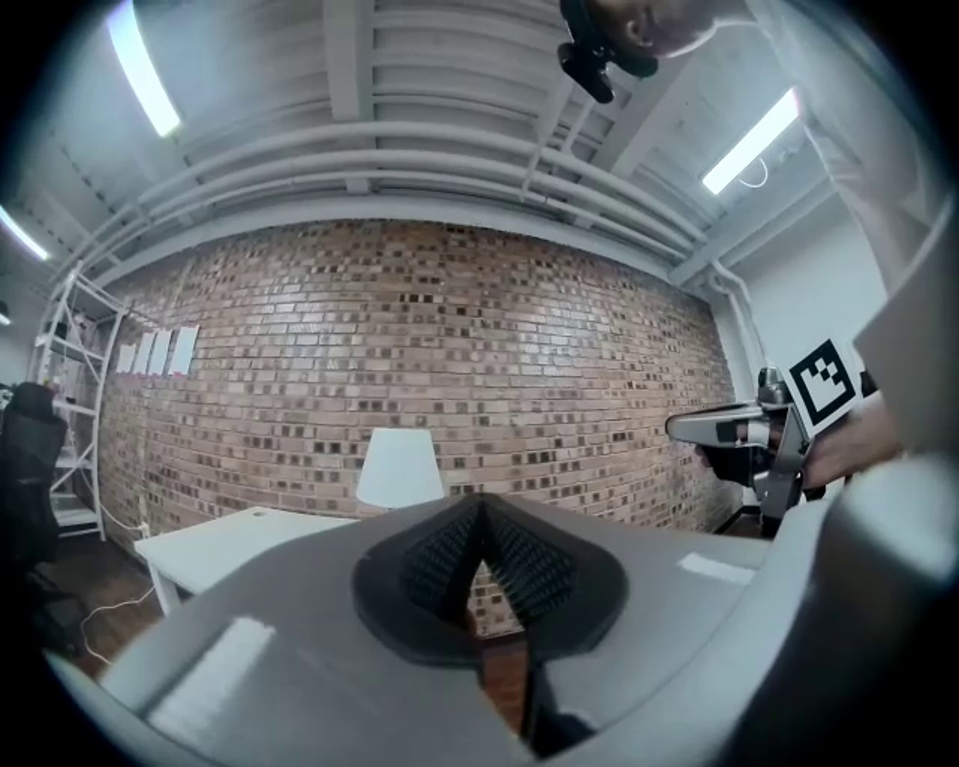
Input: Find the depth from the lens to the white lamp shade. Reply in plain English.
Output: Maybe 18.3 in.
